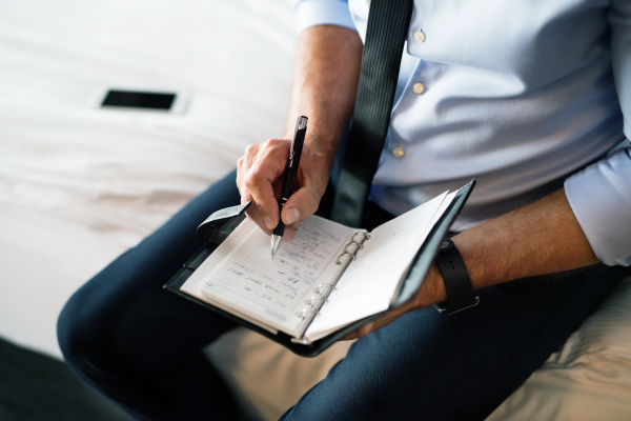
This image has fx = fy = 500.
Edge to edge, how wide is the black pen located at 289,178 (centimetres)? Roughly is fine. 1 cm
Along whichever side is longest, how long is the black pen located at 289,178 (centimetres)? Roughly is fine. 13 cm
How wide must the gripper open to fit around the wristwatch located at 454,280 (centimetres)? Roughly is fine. 2 cm
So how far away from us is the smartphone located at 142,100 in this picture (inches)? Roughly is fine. 31 in
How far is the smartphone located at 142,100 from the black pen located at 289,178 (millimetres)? 442 mm
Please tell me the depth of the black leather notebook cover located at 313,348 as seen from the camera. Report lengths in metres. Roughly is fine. 0.39 m
